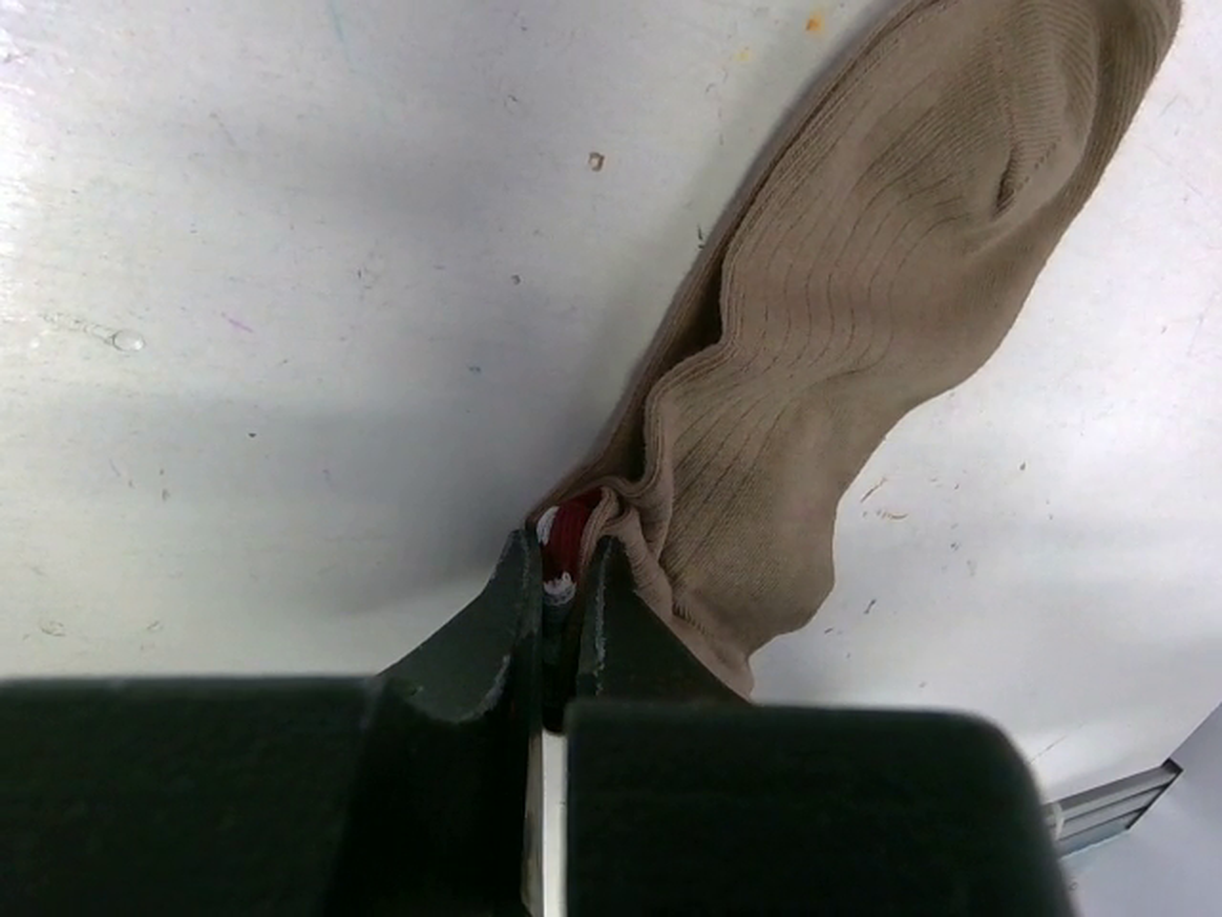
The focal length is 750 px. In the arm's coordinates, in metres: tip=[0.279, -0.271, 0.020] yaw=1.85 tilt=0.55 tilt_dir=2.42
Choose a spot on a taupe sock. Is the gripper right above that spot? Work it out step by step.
Taupe sock: at (871, 266)
Spot straight below the gripper: (555, 519)
Offset right in the picture ≈ 0.066 m
Offset up in the picture ≈ 0.049 m
Picture right, in the arm's axes = (cos(yaw), sin(yaw)) = (cos(1.85), sin(1.85)) = (-0.276, 0.961)
Picture up, in the arm's axes = (-sin(yaw), cos(yaw)) = (-0.961, -0.276)
Move = offset right * picture right + offset up * picture up = 0.066 * (-0.276, 0.961) + 0.049 * (-0.961, -0.276) = (-0.065, 0.050) m
New position = tip + move = (0.279, -0.271) + (-0.065, 0.050) = (0.214, -0.221) m
Length of the move = sqrt((-0.065)^2 + 0.050^2) = 0.082 m
Lined up (within 0.02 m)? 0.082 >= 0.02, so no
